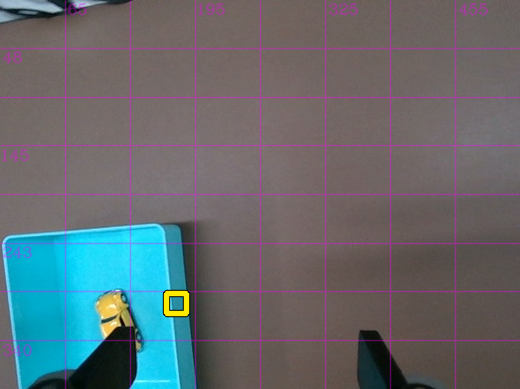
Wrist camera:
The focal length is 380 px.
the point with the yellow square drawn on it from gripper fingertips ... 41.8cm
